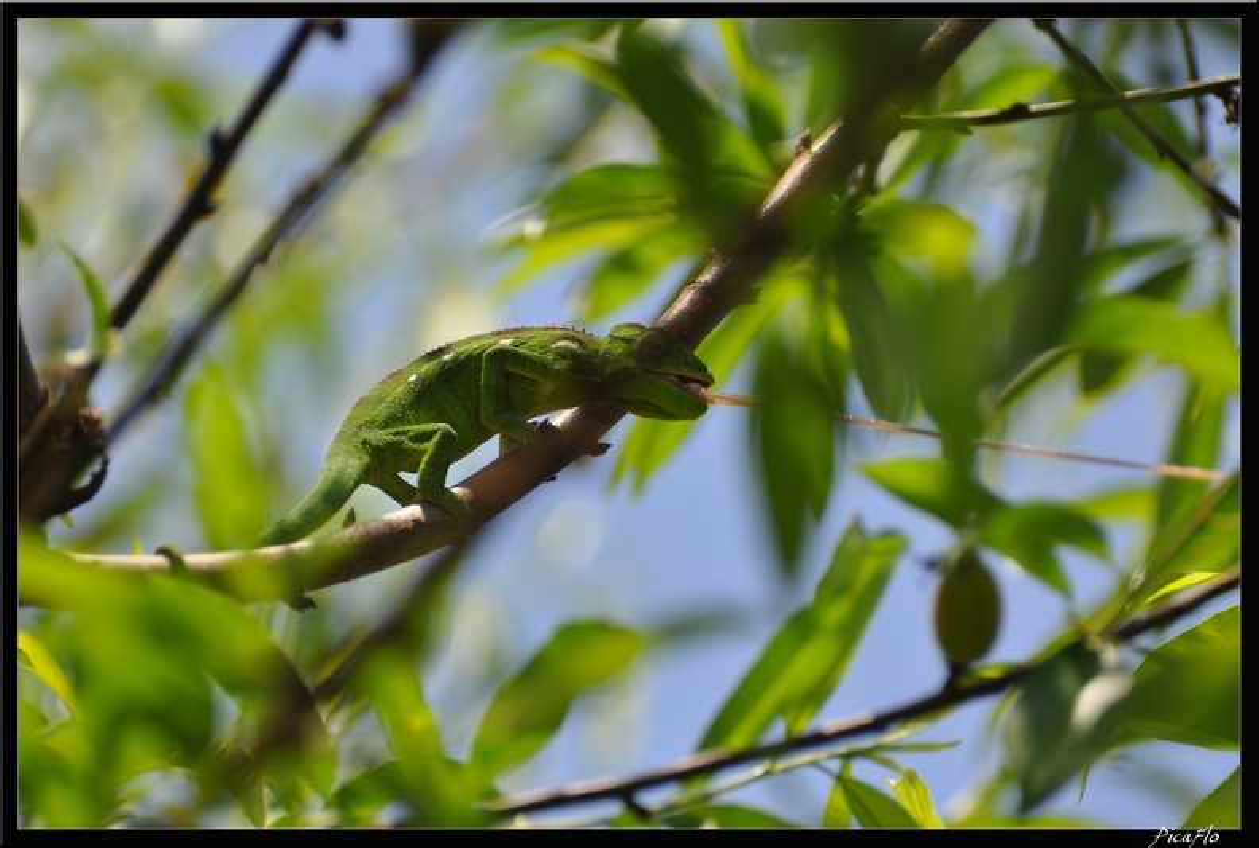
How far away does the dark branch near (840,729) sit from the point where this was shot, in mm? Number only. 436
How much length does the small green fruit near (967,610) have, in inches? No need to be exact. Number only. 1
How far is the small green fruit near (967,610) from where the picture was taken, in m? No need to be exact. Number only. 0.45
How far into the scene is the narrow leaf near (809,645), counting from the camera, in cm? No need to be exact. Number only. 46
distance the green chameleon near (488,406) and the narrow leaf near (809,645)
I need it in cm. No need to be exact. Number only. 10
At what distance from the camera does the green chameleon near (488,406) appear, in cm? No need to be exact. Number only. 48
